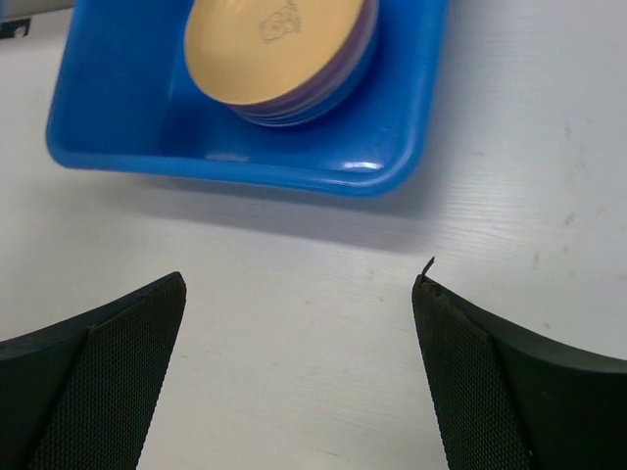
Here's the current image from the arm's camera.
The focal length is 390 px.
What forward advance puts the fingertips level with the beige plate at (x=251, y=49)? 31.9 centimetres more.
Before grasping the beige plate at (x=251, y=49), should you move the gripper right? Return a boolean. False
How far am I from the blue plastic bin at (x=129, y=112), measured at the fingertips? Approximately 43.0 centimetres.
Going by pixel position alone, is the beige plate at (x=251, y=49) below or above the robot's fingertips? The beige plate at (x=251, y=49) appears above the robot's fingertips in the image.
